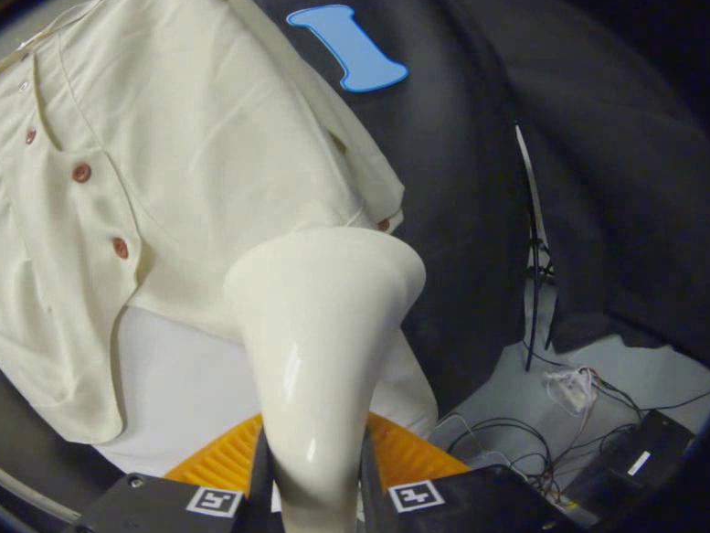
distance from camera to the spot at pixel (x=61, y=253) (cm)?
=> Approximately 10.0 cm.
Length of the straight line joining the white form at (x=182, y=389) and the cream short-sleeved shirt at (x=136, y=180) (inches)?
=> Around 5.7 in.
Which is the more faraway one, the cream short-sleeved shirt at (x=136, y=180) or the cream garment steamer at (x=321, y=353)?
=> The cream short-sleeved shirt.
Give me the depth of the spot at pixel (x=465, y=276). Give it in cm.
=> About 63.0 cm from the camera.
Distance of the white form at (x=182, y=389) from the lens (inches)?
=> I'd say 5.6 in.
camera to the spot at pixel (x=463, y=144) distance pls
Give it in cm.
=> Looks like 51.0 cm.
